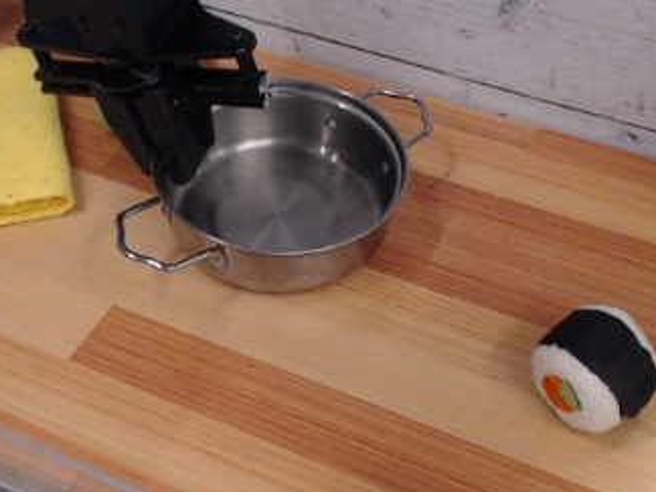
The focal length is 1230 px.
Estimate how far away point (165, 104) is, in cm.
45.8
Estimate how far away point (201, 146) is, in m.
0.497
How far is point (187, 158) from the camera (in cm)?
48.0
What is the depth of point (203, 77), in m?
0.460
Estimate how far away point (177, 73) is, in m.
0.457
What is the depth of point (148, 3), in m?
0.444
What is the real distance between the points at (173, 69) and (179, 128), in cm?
2.3
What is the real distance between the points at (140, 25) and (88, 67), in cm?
5.0
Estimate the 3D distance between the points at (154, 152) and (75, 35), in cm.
5.8
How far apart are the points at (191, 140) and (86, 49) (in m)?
0.053
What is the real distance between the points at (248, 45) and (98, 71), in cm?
6.8
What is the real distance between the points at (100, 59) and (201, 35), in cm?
4.0
